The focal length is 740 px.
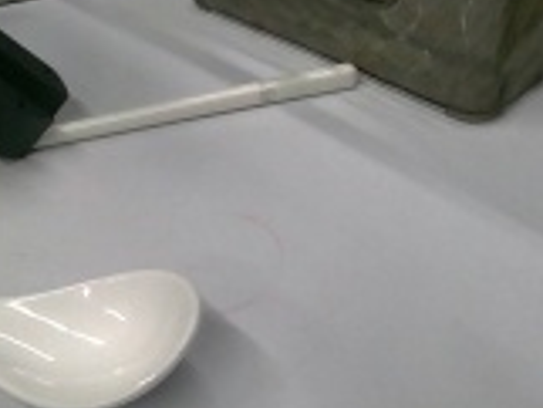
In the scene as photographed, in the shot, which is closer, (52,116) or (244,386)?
(244,386)

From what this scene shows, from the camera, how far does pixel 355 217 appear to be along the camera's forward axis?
0.709 ft

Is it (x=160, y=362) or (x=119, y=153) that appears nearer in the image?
(x=160, y=362)

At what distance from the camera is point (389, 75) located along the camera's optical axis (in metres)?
0.257

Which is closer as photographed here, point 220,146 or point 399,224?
point 399,224

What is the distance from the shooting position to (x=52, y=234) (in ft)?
0.735

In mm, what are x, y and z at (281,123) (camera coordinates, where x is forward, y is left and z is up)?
(253, -3, 27)

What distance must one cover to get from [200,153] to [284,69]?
55mm

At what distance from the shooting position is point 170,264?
209mm

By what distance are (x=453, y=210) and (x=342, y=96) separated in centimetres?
6.7

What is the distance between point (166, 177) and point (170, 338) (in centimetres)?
8.3

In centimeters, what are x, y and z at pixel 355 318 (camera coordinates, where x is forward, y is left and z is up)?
(18.9, -2.1, -2.9)

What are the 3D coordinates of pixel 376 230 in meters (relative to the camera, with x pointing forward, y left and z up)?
(0.211, -0.029, -0.008)

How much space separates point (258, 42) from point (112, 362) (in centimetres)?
16.3

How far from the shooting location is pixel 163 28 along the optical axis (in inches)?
12.28

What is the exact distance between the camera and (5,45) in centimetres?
24.4

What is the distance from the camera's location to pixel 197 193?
9.08 inches

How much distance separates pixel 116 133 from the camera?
26.1 cm

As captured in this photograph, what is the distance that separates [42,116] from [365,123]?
0.108m

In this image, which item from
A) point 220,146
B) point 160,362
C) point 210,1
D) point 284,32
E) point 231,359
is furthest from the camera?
point 210,1

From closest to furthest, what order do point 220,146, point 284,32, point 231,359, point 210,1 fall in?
point 231,359 → point 220,146 → point 284,32 → point 210,1

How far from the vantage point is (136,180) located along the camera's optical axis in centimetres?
23.9

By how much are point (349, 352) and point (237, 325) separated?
0.097 ft
